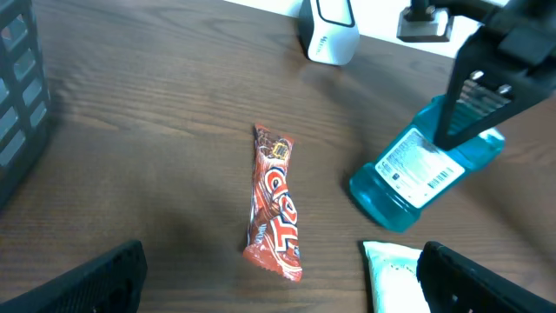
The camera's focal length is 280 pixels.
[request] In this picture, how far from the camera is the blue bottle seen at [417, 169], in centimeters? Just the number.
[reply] 26.1
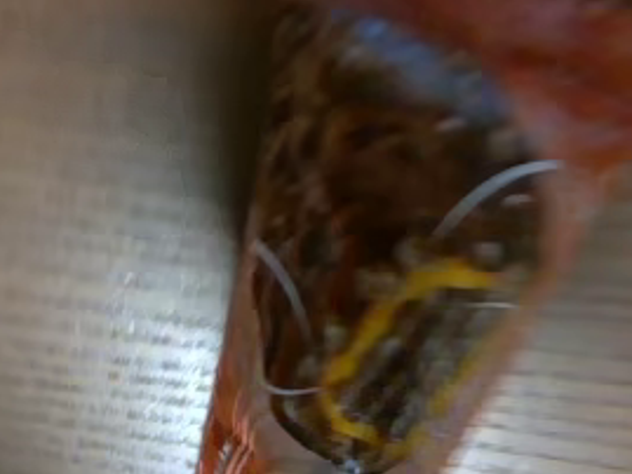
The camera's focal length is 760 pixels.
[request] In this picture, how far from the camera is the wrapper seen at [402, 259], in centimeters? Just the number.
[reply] 9.8
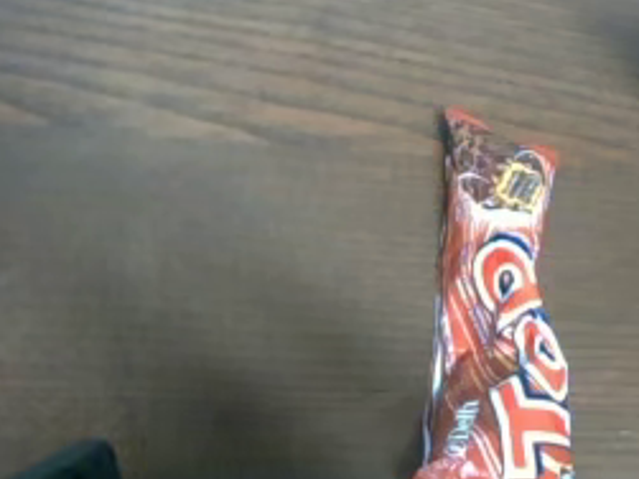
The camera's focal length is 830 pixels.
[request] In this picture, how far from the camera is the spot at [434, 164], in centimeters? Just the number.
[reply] 33.4
